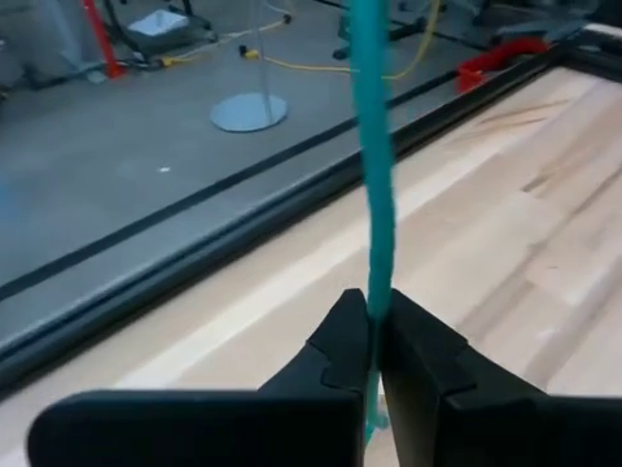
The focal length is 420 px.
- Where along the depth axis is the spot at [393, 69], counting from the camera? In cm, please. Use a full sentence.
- Measured from the camera, the spot at [393, 69] is 252.8 centimetres away.
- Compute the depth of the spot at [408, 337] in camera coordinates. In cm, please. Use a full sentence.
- Along the camera's viewing axis, the spot at [408, 337] is 7.5 centimetres out.
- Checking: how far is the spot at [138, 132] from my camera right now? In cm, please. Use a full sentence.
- From the viewpoint of this photo, the spot at [138, 132] is 208.0 centimetres away.
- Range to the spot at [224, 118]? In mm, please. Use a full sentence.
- From the lens, the spot at [224, 118] is about 2128 millimetres away.
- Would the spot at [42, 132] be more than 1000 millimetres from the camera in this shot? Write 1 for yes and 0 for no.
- 1
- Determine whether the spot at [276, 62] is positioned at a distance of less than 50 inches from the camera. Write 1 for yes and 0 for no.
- 0
